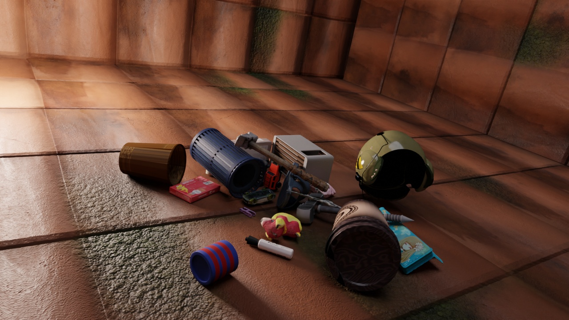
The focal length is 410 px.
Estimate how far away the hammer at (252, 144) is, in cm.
123.7
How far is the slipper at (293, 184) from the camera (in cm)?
130.4
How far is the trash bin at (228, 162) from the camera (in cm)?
131.1
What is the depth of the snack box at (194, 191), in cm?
124.7
